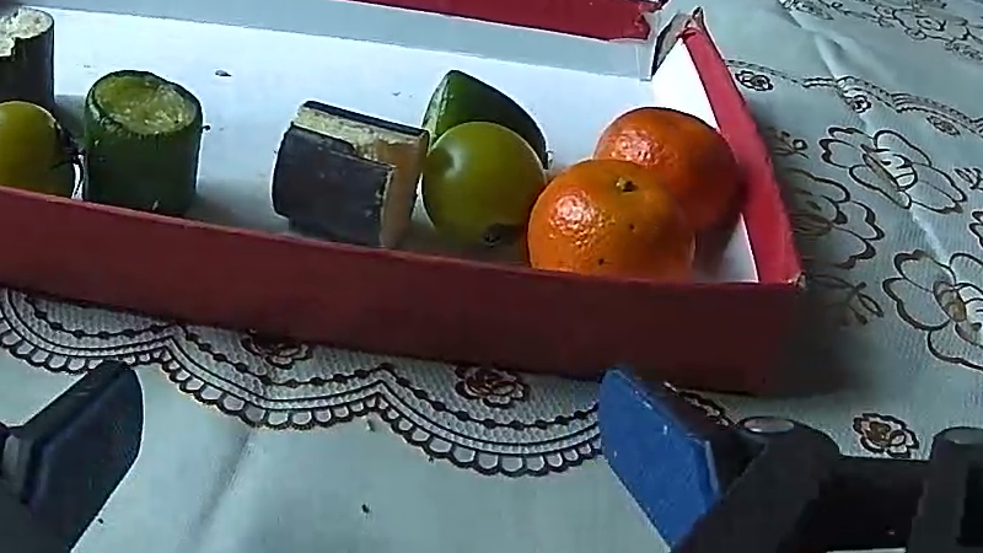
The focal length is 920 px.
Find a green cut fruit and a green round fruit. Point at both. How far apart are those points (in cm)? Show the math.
Green cut fruit: at (458, 100), depth ≈ 27.9 cm
Green round fruit: at (15, 144), depth ≈ 22.6 cm
Offset in the image plane ≈ 11.9 cm
Depth offset = 27.9 − 22.6 = 5.3 cm
Distance = √(offset in the image plane² + depth offset²) = √(11.9² + 5.3²) = 13.0 cm
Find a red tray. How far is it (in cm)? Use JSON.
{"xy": [418, 305], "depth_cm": 20.6}
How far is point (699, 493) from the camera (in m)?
0.095
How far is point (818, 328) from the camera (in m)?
0.243
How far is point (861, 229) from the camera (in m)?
0.292
